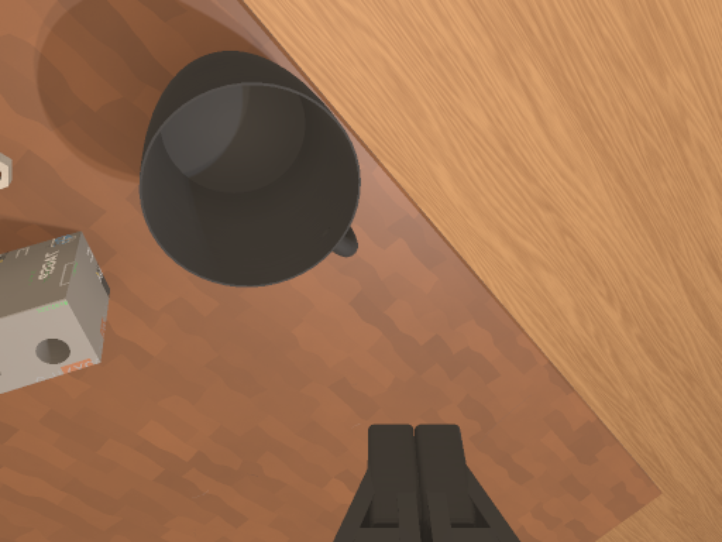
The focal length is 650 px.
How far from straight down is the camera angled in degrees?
34 deg
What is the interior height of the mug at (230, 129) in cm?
9 cm
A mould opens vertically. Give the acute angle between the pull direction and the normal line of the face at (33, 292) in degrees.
90 deg
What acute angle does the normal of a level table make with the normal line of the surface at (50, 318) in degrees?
0 deg
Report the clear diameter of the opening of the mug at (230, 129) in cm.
9 cm
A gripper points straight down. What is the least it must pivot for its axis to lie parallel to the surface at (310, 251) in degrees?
1 deg
